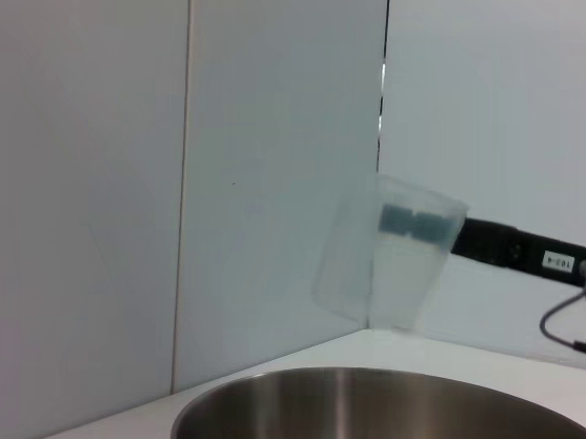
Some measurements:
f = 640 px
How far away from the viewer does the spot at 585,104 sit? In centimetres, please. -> Roughly 78.6 cm.
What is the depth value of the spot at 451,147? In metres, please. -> Roughly 0.881 m.
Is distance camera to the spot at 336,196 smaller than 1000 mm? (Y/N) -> Y.
